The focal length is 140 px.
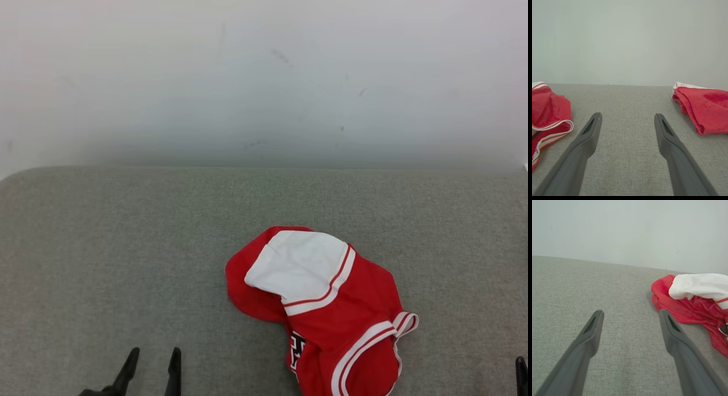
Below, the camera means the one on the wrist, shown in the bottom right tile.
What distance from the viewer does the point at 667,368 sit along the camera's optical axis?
17.2 cm

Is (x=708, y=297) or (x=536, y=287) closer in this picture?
(x=708, y=297)

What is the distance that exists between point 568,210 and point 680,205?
45.3cm

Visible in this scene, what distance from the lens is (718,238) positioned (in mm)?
637

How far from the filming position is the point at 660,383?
0.159 m

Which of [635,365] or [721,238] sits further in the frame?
[721,238]

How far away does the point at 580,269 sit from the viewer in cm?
34.4

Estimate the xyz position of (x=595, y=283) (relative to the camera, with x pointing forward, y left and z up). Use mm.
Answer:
(297, 74, 32)

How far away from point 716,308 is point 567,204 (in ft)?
2.054

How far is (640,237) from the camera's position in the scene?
24.33 inches

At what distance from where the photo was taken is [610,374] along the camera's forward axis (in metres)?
0.157

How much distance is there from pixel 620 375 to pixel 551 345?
0.301 feet

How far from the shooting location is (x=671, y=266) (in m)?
0.713

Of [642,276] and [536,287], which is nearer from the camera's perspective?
[536,287]

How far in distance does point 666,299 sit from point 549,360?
0.612 feet

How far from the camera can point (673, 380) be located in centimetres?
16.4

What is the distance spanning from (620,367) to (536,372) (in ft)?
0.297

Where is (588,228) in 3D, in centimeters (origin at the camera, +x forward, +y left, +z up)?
(58.4, 17.8, 29.9)

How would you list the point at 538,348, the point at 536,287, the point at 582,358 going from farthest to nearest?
the point at 536,287
the point at 538,348
the point at 582,358

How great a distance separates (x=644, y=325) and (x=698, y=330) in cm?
8.7

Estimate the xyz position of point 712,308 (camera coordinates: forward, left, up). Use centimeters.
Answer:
(20.7, -12.1, -1.5)

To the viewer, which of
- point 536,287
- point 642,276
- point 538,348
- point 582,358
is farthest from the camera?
point 642,276

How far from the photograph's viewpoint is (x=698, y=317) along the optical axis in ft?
0.743
